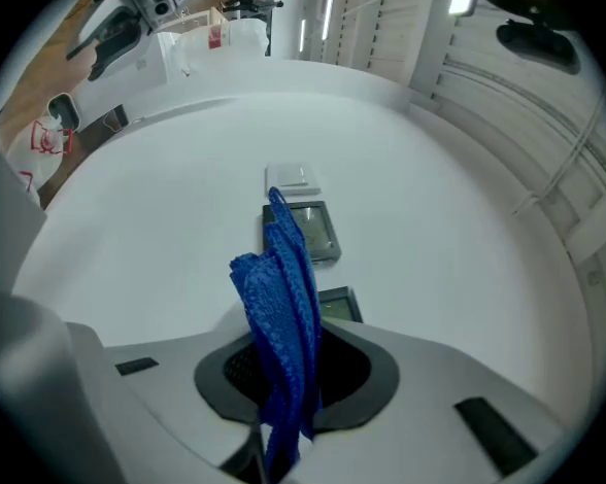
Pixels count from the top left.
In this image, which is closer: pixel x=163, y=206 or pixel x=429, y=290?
Pixel x=429, y=290

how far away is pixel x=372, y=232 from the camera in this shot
212 millimetres

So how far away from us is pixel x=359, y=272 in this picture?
173 millimetres

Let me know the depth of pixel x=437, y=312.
145 millimetres

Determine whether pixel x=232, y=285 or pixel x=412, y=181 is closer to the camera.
Pixel x=232, y=285

